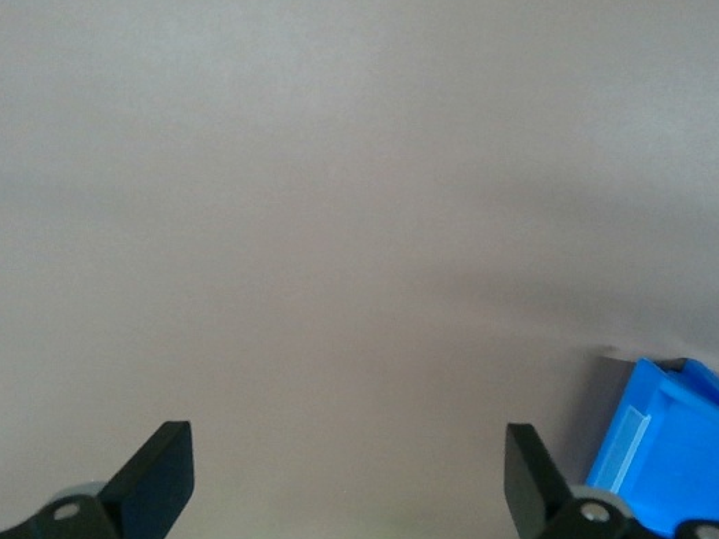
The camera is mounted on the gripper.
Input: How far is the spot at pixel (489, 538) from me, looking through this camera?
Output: The spot at pixel (489, 538) sits about 65.1 cm away.
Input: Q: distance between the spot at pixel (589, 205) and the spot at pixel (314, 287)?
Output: Best guess: 30.1 cm.
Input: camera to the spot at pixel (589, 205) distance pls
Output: The spot at pixel (589, 205) sits about 53.0 cm away.
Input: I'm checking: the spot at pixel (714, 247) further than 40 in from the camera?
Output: No.
